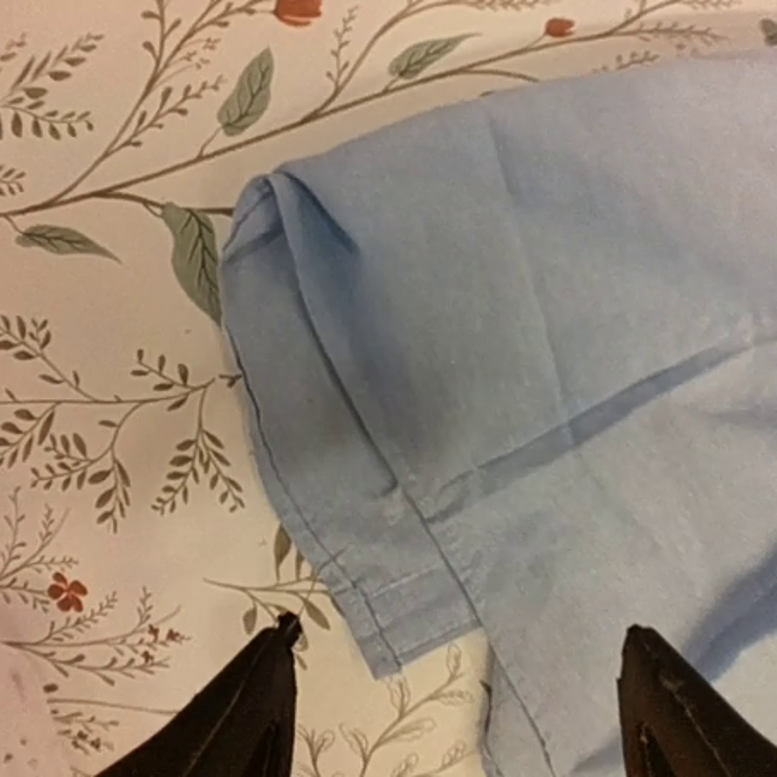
- Direction in the image for moving the cloth at (589, 345) to the bare floral table cover at (102, 103)? Answer up or down.
= up
- The bare floral table cover at (102, 103) is the target. Which way does the cloth at (589, 345) have to move in the image to reach it, right or left?
= left
- Does a 8 inches forward stroke of the gripper carry the fingertips past the bare floral table cover at (102, 103)?
= Yes.
